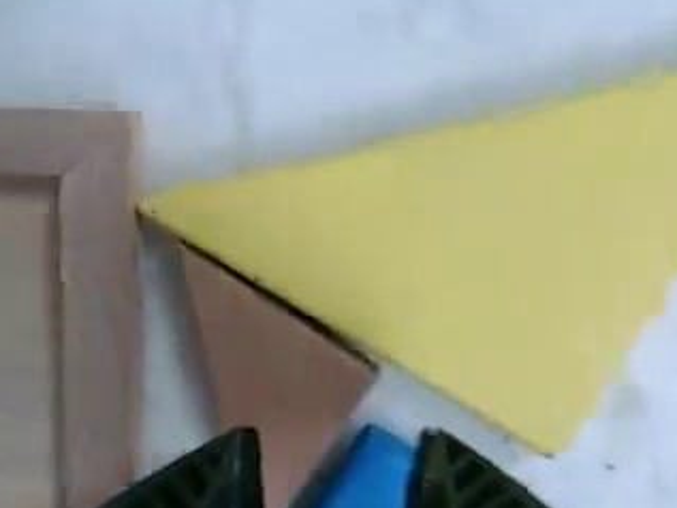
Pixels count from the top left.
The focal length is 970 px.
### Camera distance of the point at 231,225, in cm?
14.1 centimetres

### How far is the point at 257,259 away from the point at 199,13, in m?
0.038 metres

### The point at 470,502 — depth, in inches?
4.3 inches

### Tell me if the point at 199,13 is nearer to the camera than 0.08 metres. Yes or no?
No

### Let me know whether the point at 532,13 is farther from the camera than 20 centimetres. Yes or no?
No

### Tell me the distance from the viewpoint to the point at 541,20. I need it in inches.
5.6 inches

